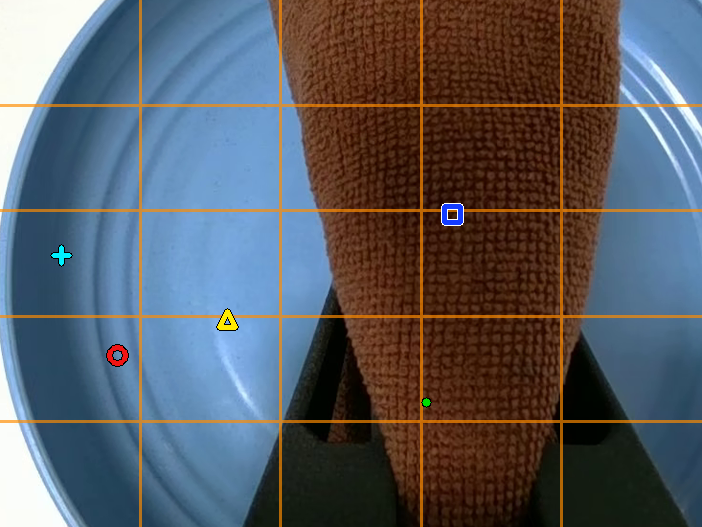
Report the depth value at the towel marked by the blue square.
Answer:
6.6 centimetres
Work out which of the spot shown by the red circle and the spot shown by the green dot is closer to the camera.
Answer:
the spot shown by the green dot
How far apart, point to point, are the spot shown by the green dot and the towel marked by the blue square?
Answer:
2.1 centimetres
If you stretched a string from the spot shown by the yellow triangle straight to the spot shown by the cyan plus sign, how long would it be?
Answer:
4.2 centimetres
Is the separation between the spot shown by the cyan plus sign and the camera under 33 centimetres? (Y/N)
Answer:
Y
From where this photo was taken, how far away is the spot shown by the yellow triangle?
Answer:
16.2 centimetres
